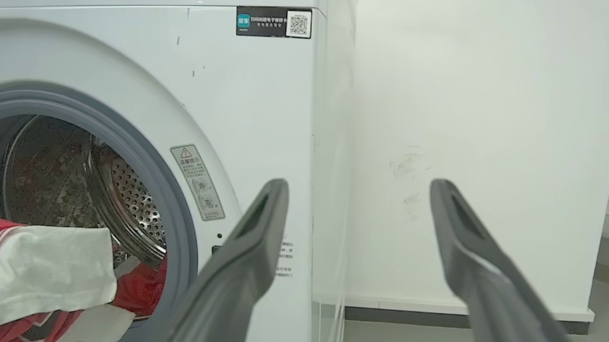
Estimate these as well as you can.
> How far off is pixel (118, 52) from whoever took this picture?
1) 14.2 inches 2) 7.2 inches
1
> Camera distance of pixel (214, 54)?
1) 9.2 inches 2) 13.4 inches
2
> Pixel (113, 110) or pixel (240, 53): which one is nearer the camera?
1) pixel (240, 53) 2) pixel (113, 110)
1
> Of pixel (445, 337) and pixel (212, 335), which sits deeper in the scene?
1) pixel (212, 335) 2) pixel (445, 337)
2
